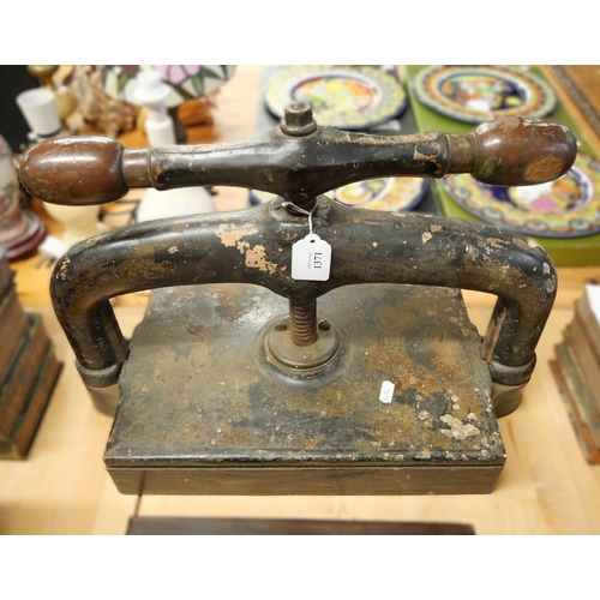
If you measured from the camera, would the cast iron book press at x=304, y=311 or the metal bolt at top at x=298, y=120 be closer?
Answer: The metal bolt at top
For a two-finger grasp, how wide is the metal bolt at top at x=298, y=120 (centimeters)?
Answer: 2.5 centimeters
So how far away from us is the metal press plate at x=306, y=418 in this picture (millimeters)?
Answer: 716 millimeters
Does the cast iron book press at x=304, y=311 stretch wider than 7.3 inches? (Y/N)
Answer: Y
